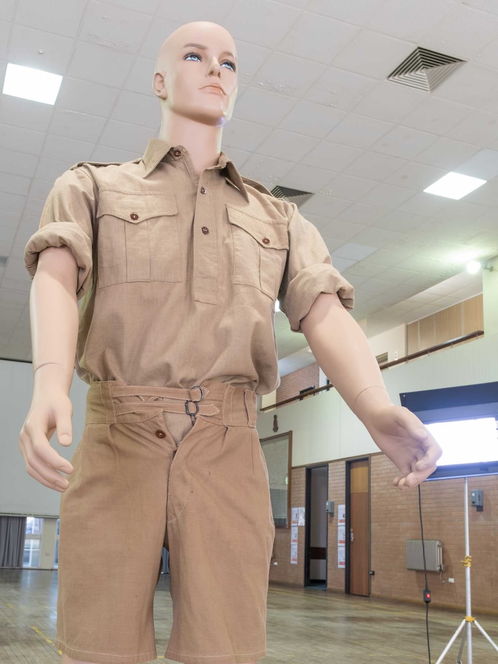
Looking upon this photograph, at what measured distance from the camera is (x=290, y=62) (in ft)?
20.7

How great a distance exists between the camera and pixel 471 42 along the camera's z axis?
19.6 feet

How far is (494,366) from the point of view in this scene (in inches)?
383

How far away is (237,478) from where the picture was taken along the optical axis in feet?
3.66

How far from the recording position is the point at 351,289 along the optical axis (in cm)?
126

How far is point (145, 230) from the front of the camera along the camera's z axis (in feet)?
3.88

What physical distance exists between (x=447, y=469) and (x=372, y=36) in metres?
3.71

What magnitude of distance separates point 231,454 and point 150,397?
161 millimetres

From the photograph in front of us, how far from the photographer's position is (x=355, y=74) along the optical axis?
6426 mm

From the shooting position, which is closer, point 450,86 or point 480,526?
point 450,86

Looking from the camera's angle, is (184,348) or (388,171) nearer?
(184,348)

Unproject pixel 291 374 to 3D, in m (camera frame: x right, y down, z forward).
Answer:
(1.12, 1.13, 18.38)

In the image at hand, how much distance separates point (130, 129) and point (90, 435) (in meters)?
6.82

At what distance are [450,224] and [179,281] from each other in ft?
29.4

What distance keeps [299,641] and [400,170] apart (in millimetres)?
5173

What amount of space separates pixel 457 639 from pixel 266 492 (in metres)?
6.17

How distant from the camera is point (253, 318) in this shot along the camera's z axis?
1.17 m

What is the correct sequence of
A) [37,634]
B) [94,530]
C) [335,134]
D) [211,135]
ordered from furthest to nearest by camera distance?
[335,134] > [37,634] > [211,135] > [94,530]

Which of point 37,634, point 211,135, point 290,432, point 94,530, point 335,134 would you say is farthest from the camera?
point 290,432

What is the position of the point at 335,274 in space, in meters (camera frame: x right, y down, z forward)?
(0.16, -0.10, 1.25)

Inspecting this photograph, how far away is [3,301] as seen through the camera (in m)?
13.0

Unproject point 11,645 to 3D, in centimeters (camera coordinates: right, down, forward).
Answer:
(-175, 230, 512)

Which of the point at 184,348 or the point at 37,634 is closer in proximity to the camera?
the point at 184,348
